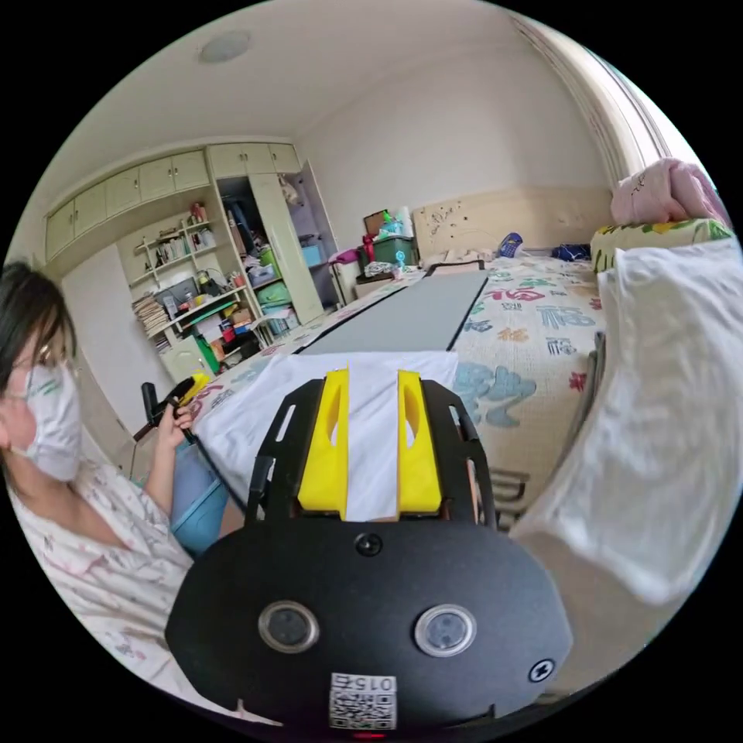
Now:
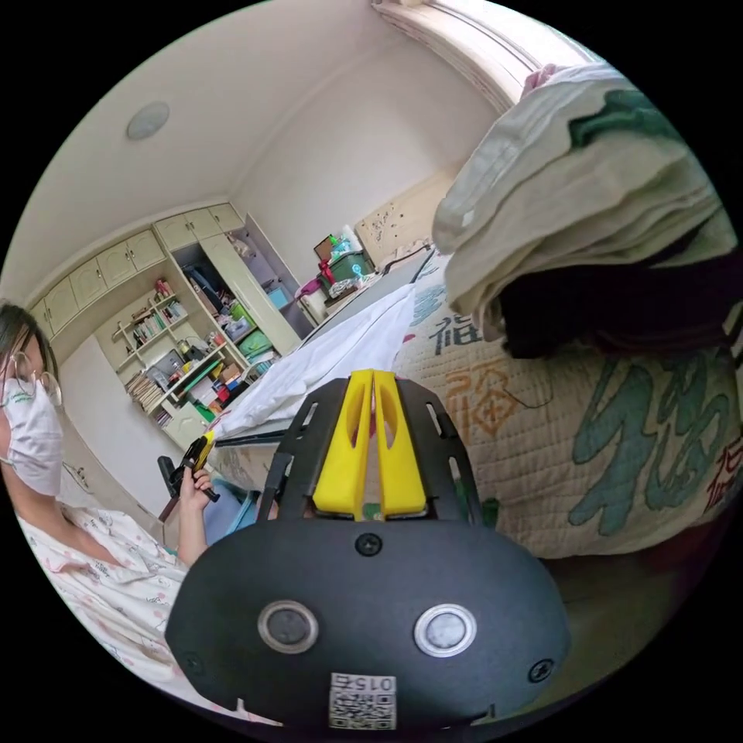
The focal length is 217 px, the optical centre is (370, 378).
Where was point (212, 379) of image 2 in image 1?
[222, 318]
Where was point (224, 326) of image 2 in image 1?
[248, 269]
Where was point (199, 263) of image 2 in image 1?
[242, 197]
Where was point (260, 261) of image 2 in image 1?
[305, 212]
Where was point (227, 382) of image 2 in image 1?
[235, 325]
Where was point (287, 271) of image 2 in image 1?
[329, 231]
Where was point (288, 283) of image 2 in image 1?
[327, 243]
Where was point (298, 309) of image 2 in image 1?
[328, 274]
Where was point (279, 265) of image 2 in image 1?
[323, 221]
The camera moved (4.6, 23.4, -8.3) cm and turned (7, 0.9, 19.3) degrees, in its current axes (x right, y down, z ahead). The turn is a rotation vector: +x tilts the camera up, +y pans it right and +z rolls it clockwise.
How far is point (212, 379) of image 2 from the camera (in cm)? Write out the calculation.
In image 1: (222, 318)
Lens distortion: too large to triangulate
Depth by eye ≈ 317.6 cm
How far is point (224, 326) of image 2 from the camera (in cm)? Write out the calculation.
In image 1: (248, 269)
Lens distortion: too large to triangulate
Depth by eye ≈ 319.3 cm
